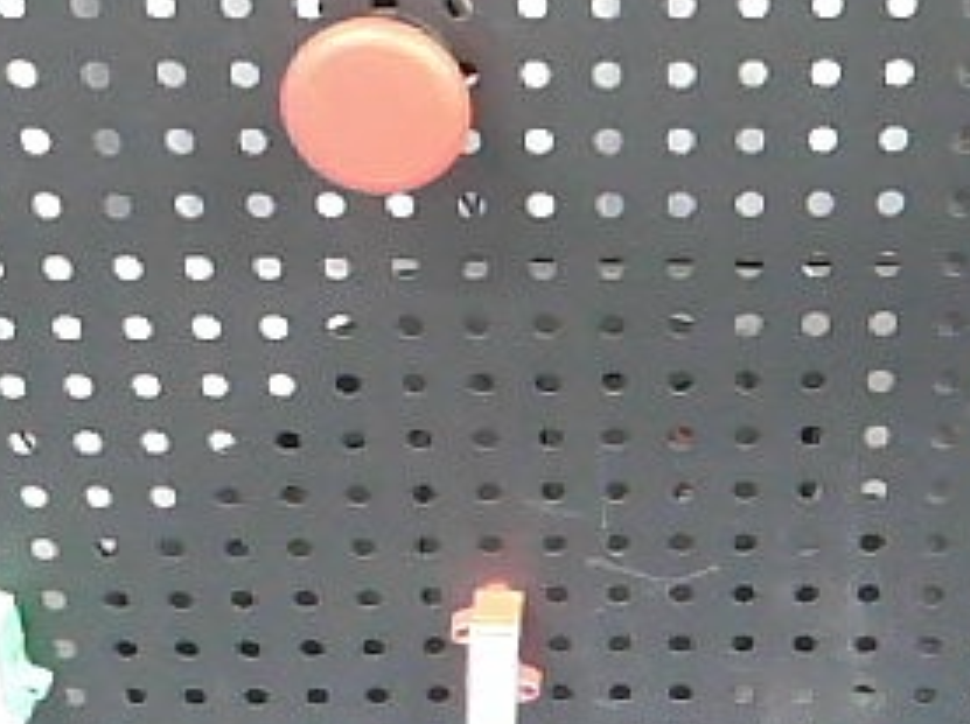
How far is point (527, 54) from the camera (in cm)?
37.2
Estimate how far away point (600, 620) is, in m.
0.442
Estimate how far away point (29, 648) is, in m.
0.440
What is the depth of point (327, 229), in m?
0.390
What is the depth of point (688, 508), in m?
0.427
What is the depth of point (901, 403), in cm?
41.1
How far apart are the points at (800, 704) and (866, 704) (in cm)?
1.8
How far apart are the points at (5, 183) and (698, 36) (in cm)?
15.9
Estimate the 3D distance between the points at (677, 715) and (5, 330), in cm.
19.5
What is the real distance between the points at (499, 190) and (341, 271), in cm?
4.2
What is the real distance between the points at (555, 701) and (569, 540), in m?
0.050
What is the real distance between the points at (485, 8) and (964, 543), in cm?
17.8
